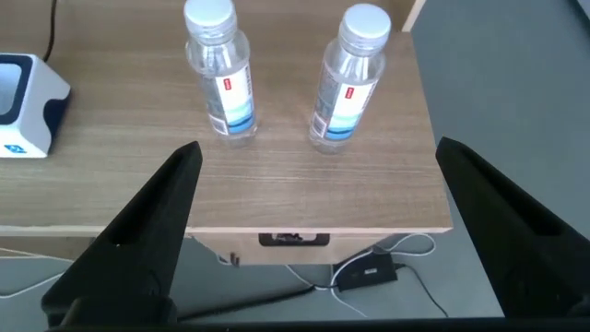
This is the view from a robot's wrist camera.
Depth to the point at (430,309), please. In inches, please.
Roughly 41.2 in.
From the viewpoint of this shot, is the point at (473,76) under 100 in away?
Yes
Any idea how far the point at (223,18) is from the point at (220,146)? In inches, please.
That's roughly 7.9 in.
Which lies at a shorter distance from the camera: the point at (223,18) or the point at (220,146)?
The point at (223,18) is closest.
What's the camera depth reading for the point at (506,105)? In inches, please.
55.3 in from the camera.
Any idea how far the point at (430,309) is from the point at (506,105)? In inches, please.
The distance is about 39.8 in.
